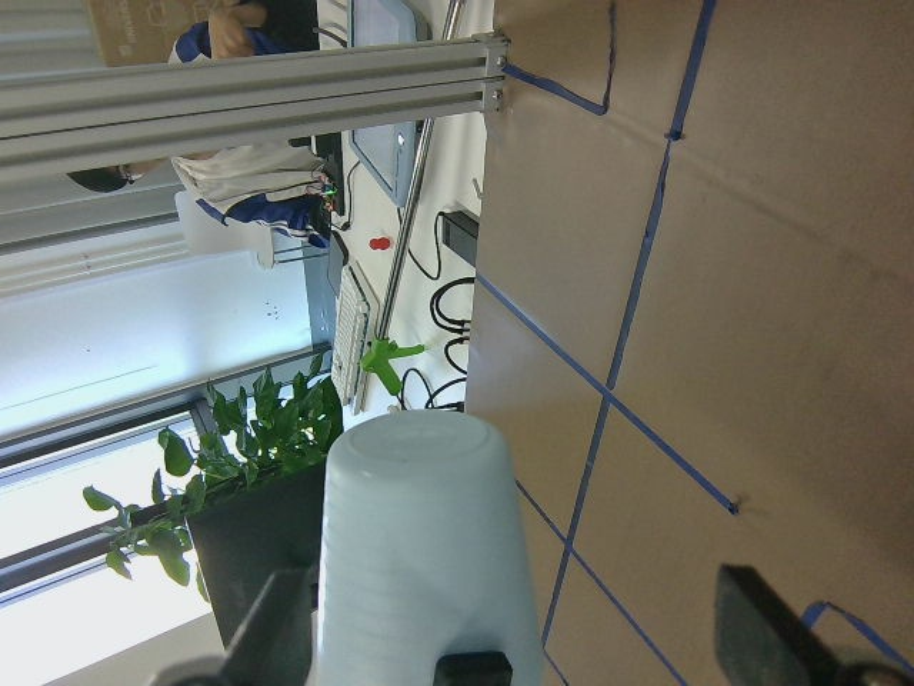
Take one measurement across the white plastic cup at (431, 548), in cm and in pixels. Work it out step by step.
Actual span ~ 6.6 cm
Edge pixels: (322, 548), (524, 548)
Apparent span = 524 - 322 = 202 px
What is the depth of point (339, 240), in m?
1.396
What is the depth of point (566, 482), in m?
0.750
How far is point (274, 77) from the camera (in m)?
0.516
